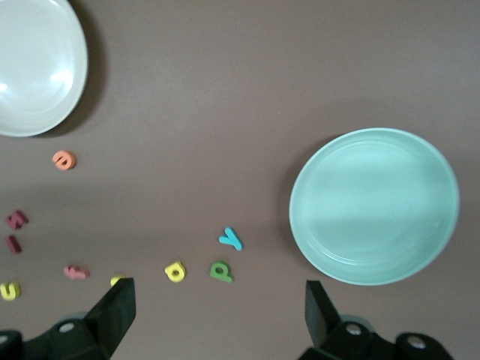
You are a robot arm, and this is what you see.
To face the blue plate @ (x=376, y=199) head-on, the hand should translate 184 mm to the right and 13 mm up.
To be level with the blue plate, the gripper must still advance 206 mm.
